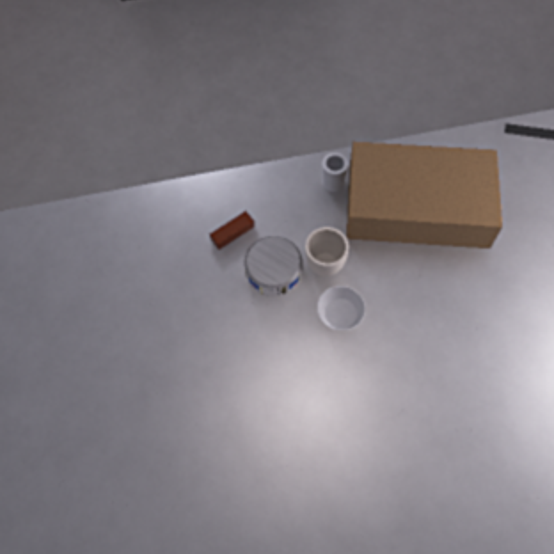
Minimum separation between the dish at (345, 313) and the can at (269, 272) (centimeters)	4
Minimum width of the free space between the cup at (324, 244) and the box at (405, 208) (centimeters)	2
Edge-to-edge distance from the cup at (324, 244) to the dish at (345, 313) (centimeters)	2
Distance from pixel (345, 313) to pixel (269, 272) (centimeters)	12
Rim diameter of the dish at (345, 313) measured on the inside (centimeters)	7
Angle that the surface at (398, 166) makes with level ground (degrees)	0
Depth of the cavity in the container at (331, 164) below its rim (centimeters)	5
